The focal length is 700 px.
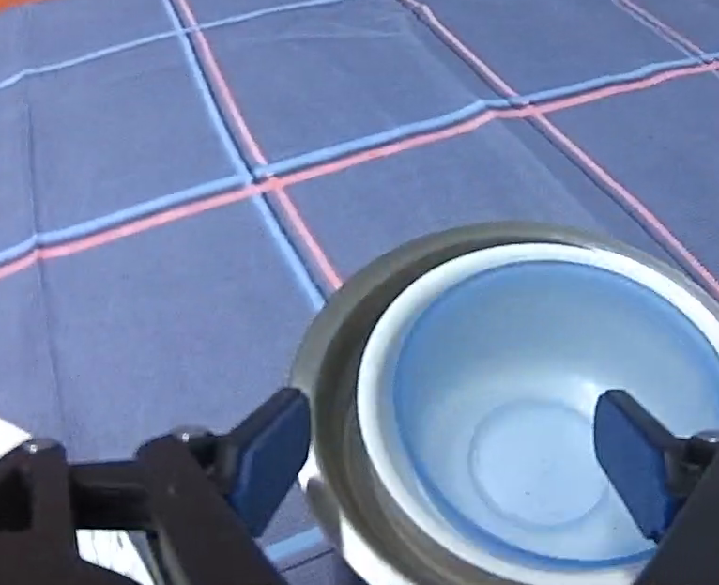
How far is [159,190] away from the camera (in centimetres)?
31.7

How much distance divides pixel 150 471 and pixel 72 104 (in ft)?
1.08

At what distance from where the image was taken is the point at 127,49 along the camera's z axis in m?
0.41

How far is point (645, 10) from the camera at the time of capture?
451 millimetres

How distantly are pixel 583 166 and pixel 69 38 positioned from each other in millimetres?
336

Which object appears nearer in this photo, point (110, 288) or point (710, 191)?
point (110, 288)

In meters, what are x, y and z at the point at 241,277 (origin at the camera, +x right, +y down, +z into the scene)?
(-0.048, -0.006, 0.281)

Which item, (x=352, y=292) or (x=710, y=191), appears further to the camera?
(x=710, y=191)

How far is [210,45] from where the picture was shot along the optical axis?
0.41 metres

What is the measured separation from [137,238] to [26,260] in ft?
0.17

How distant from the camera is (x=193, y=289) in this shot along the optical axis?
10.88 inches

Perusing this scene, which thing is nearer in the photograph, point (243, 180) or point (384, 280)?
point (384, 280)

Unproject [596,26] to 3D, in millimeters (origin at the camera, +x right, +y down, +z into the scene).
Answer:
(158, -181, 432)

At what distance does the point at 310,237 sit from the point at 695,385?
0.17 meters

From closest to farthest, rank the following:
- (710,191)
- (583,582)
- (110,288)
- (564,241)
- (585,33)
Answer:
1. (583,582)
2. (564,241)
3. (110,288)
4. (710,191)
5. (585,33)

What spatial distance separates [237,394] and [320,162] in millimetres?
131

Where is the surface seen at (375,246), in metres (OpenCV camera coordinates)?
(0.007, -0.019, 0.292)

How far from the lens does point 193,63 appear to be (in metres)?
0.39

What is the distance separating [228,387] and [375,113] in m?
0.18

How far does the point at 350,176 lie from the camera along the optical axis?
1.061ft

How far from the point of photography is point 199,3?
17.56 inches

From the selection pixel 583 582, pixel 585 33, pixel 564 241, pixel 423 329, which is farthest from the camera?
pixel 585 33

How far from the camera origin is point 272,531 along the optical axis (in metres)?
0.21
